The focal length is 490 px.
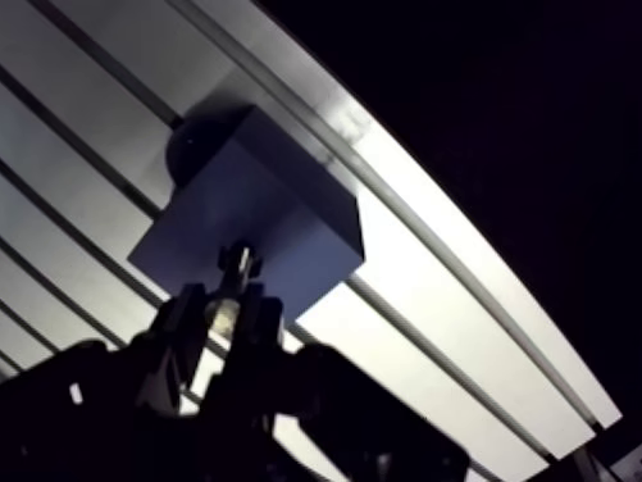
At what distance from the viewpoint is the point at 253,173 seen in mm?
187

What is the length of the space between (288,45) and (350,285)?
143mm

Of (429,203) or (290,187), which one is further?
(429,203)

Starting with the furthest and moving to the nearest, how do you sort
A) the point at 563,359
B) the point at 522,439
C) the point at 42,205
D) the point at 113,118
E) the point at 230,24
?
1. the point at 522,439
2. the point at 563,359
3. the point at 42,205
4. the point at 113,118
5. the point at 230,24

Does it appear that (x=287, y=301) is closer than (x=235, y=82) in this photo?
Yes

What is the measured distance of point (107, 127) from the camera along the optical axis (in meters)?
0.249

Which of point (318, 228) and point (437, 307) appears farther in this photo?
point (437, 307)

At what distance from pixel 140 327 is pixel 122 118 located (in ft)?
0.454

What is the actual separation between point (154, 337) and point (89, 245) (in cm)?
18.7

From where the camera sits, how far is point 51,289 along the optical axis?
30.1 cm

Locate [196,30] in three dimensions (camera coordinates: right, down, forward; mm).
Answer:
(-62, -107, 226)

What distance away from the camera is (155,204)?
0.275 meters

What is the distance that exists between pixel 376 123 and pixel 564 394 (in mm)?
257

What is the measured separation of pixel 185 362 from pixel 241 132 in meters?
0.097

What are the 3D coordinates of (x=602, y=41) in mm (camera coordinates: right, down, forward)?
(563, -401, 804)

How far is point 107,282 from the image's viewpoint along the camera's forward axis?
11.54 inches

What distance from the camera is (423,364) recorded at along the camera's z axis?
31.5 centimetres

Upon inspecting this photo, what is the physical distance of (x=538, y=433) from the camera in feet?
1.138

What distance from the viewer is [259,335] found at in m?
0.136

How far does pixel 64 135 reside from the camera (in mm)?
255

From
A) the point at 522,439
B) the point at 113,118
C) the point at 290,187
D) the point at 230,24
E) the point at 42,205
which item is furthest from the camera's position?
the point at 522,439

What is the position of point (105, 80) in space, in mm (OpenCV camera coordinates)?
(-116, -88, 237)

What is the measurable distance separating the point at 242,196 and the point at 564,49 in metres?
0.882
